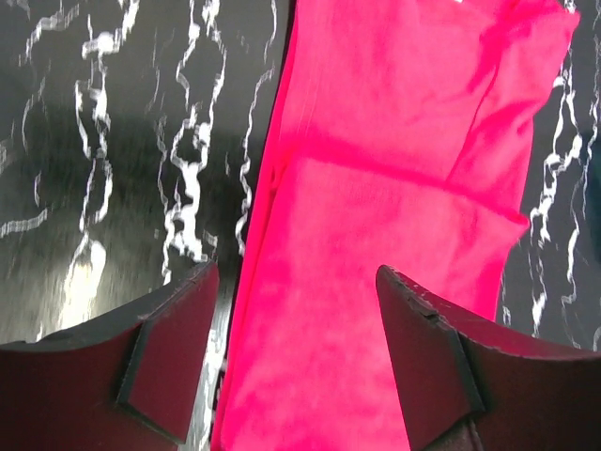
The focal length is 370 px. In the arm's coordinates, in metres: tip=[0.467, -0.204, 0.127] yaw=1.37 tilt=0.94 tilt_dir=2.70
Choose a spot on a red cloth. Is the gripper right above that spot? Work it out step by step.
Red cloth: pixel (399, 140)
Spot straight below the gripper: (251, 263)
Error right in the image ≈ 0.112 m
Error up in the image ≈ 0.093 m
Image right, in the arm's axes = (cos(yaw), sin(yaw)) = (cos(1.37), sin(1.37)) = (0.199, 0.980)
Image up, in the arm's axes = (-sin(yaw), cos(yaw)) = (-0.980, 0.199)
Move = error right * image right + error up * image up = 0.112 * (0.199, 0.980) + 0.093 * (-0.980, 0.199) = (-0.069, 0.128) m
Goal = tip + move = (0.467, -0.204) + (-0.069, 0.128) = (0.398, -0.076) m
Distance to move = sqrt((-0.069)^2 + 0.128^2) = 0.145 m
Lined up (within 0.02 m)? 0.145 >= 0.02, so no
